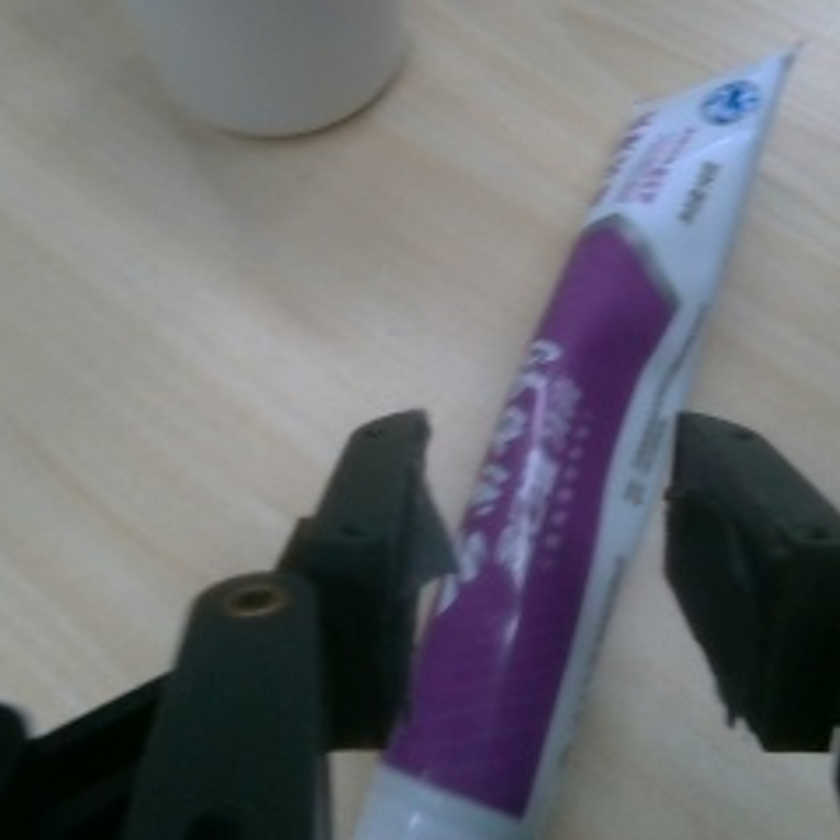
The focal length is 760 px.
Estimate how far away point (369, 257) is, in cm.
18.7
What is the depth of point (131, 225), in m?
0.191
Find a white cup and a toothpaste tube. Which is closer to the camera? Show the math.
White cup: at (271, 64), depth ~ 17.6 cm
Toothpaste tube: at (575, 460), depth ~ 14.4 cm
Depths: 14.4 < 17.6
Closer to the camera: toothpaste tube
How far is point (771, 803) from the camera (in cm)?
14.1
